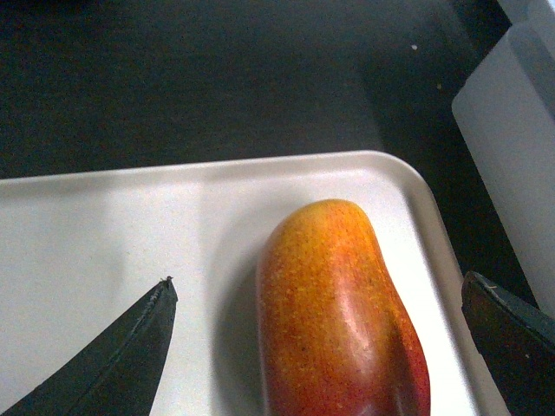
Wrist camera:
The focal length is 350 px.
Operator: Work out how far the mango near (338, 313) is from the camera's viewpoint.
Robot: 11cm
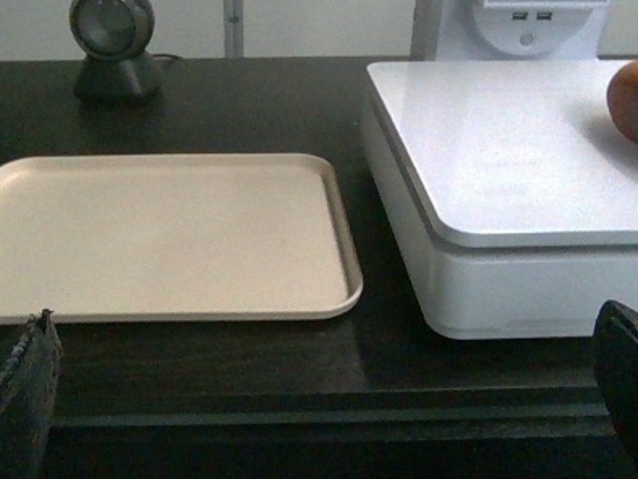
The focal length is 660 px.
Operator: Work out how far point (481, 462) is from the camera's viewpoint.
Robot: 41cm
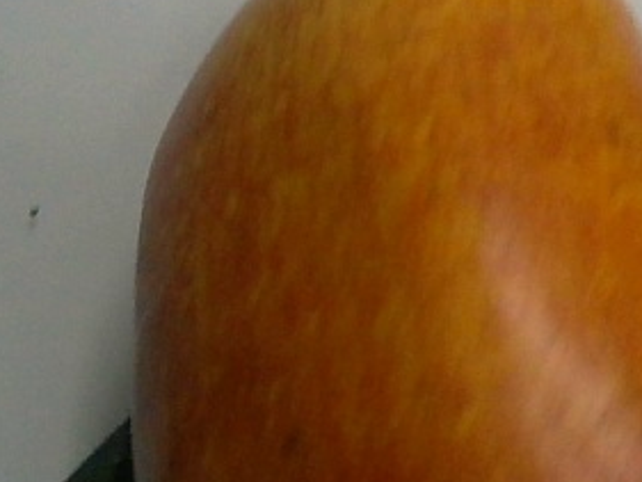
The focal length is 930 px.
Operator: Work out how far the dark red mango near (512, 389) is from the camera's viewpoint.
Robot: 6cm
